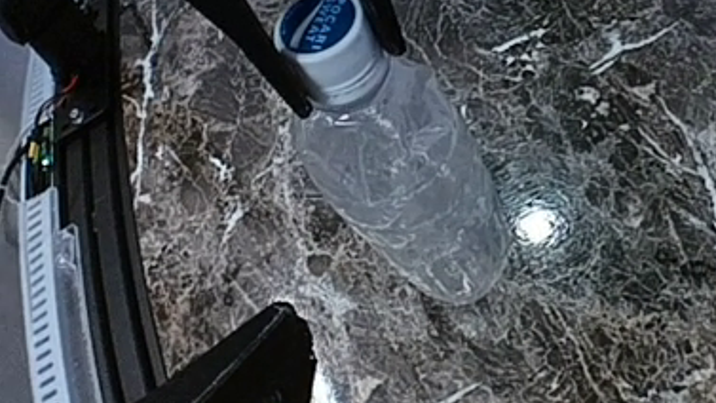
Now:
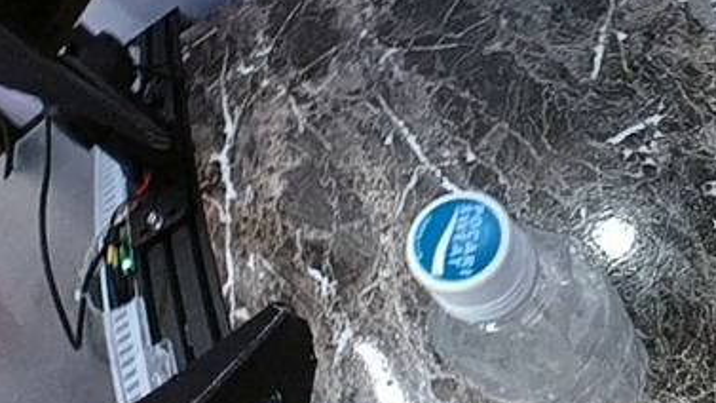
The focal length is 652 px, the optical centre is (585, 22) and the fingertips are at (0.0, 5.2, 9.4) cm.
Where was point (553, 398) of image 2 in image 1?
[391, 213]
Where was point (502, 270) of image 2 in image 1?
[349, 51]
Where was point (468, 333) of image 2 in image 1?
[316, 123]
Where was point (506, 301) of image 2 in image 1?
[351, 87]
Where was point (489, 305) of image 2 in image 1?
[335, 87]
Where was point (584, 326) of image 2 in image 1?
[426, 141]
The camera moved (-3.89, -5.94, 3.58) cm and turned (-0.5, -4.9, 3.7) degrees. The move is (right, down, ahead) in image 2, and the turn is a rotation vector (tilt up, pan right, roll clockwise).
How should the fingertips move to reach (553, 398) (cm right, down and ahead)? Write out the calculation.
In image 1: (391, 213)
Lens distortion: too large to triangulate
Depth ≈ 20.9 cm
Right of the camera ≈ -1.2 cm
Down from the camera ≈ 13.6 cm
Offset = (right, down, depth) - fingertips = (-1.2, 13.6, 20.9) - (0.0, 5.2, 9.4) = (-1.2, 8.4, 11.5) cm
Would the fingertips close on that exact spot? no
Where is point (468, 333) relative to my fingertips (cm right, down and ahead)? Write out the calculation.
In image 1: (316, 123)
Lens distortion: too large to triangulate
Depth ≈ 17.9 cm
Right of the camera ≈ -3.5 cm
Down from the camera ≈ 9.4 cm
Offset = (right, down, depth) - fingertips = (-3.5, 9.4, 17.9) - (0.0, 5.2, 9.4) = (-3.5, 4.2, 8.5) cm
Would the fingertips close on that exact spot? no
